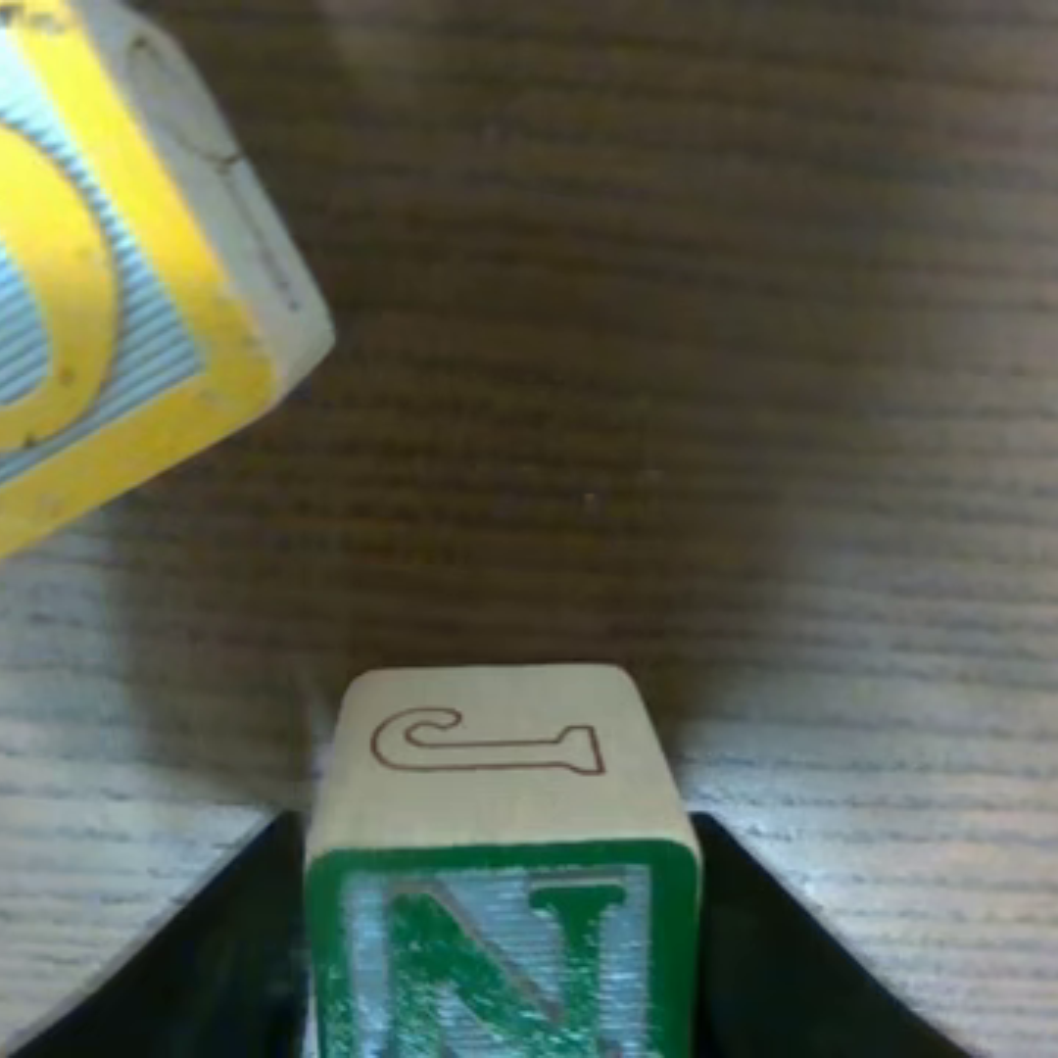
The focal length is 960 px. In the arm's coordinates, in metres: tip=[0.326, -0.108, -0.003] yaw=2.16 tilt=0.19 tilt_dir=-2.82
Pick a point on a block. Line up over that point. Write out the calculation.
Block: at (498, 841)
Spot straight below the gripper: (475, 867)
Gap right in the picture ≈ 0.001 m
Gap up in the picture ≈ 0.016 m
Picture right, in the arm's axes = (cos(yaw), sin(yaw)) = (cos(2.16), sin(2.16)) = (-0.556, 0.831)
Picture up, in the arm's axes = (-sin(yaw), cos(yaw)) = (-0.831, -0.556)
Move = gap right × picture right + gap up × picture up = 0.001 × (-0.556, 0.831) + 0.016 × (-0.831, -0.556) = (-0.014, -0.008) m
Goal = tip + move = (0.326, -0.108) + (-0.014, -0.008) = (0.312, -0.116) m
Distance to move = √((-0.014)² + (-0.008)²) = 0.016 m
Lined up before moving (within 0.02 m)? 0.016 < 0.02, so yes
